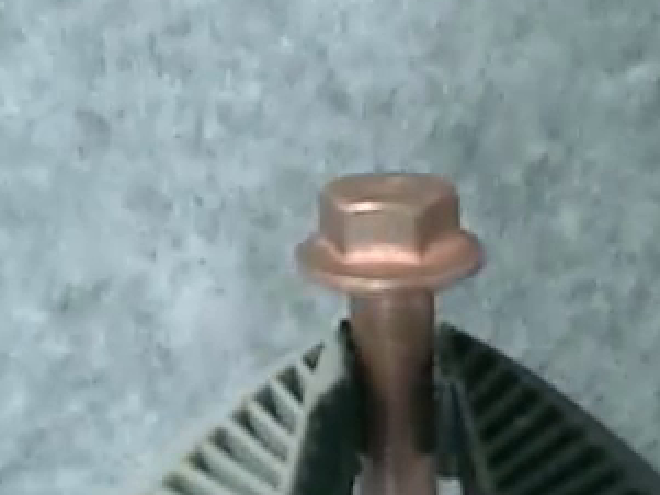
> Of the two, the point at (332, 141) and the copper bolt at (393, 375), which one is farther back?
the point at (332, 141)
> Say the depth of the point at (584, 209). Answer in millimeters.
It's about 149 mm away.
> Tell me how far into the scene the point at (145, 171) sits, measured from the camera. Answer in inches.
About 6.0 in from the camera.
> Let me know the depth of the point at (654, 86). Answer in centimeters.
It's roughly 15.0 cm from the lens.
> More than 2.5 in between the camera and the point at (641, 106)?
Yep.
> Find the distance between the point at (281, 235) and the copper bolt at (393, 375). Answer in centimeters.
Roughly 3.9 cm in a straight line.
